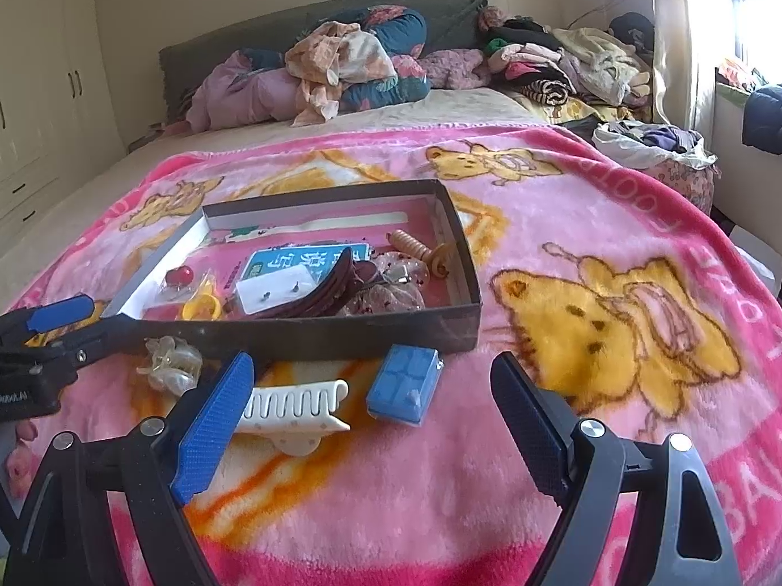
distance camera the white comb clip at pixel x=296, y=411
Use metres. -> about 0.17 metres
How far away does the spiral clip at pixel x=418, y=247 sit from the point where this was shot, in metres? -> about 0.30 metres
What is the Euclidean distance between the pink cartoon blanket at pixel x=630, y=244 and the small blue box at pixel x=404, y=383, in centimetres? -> about 28 centimetres
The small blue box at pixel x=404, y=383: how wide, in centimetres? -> about 3 centimetres
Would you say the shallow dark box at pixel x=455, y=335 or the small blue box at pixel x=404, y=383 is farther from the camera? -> the shallow dark box
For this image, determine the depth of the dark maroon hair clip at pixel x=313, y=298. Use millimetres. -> about 255 millimetres
